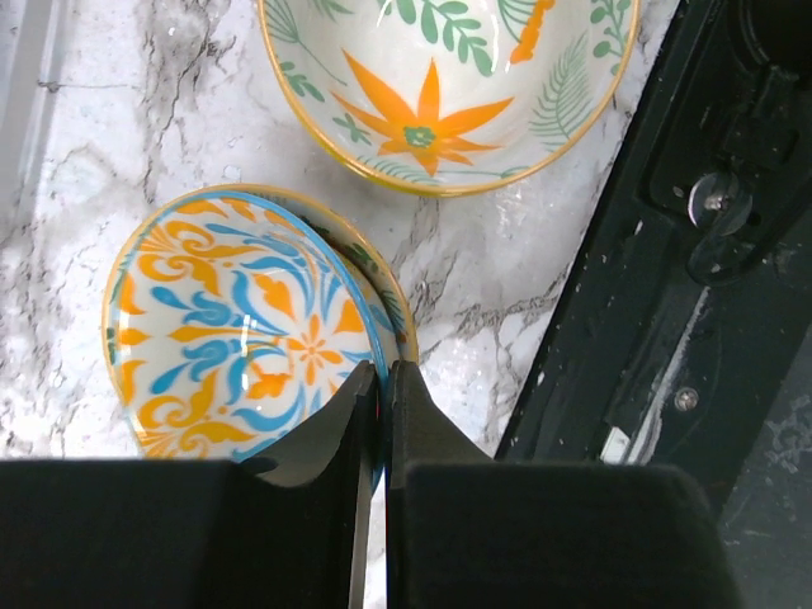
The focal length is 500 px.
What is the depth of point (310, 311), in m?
0.20
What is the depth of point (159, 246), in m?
0.18
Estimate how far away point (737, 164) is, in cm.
22.7
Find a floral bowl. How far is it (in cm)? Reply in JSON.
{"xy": [440, 98], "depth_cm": 20.2}
